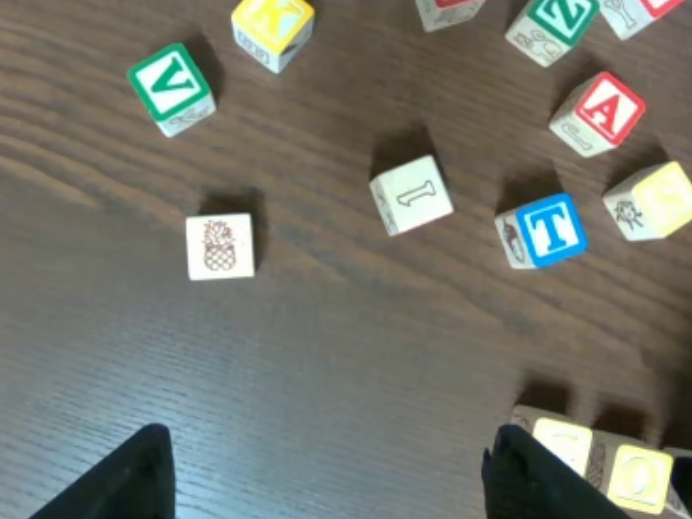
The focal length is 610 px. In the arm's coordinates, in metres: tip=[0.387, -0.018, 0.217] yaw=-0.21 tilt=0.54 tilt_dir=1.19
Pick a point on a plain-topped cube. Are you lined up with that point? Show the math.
Plain-topped cube: pixel (407, 188)
Spot straight below the gripper: (278, 341)
Gap right in the image ≈ 0.059 m
Gap up in the image ≈ 0.076 m
Image right, in the arm's axes = (cos(yaw), sin(yaw)) = (cos(-0.21), sin(-0.21)) = (0.978, -0.208)
Image up, in the arm's axes = (-sin(yaw), cos(yaw)) = (0.208, 0.978)
Move = gap right × image right + gap up × image up = 0.059 × (0.978, -0.208) + 0.076 × (0.208, 0.978) = (0.074, 0.062) m
Target = tip + move = (0.387, -0.018) + (0.074, 0.062) = (0.461, 0.044) m
Distance to move = √(0.074² + 0.062²) = 0.097 m
Lined up (within 0.02 m)? 0.097 ≥ 0.02, so no
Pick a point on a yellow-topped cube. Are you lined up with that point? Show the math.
Yellow-topped cube: pixel (273, 15)
Spot straight below the gripper: (278, 341)
Gap right in the image ≈ -0.007 m
Gap up in the image ≈ 0.160 m
Image right, in the arm's axes = (cos(yaw), sin(yaw)) = (cos(-0.21), sin(-0.21)) = (0.978, -0.208)
Image up, in the arm's axes = (-sin(yaw), cos(yaw)) = (0.208, 0.978)
Move = gap right × image right + gap up × image up = -0.007 × (0.978, -0.208) + 0.160 × (0.208, 0.978) = (0.026, 0.158) m
Target = tip + move = (0.387, -0.018) + (0.026, 0.158) = (0.413, 0.140) m
Distance to move = √(0.026² + 0.158²) = 0.160 m
Lined up (within 0.02 m)? 0.160 ≥ 0.02, so no
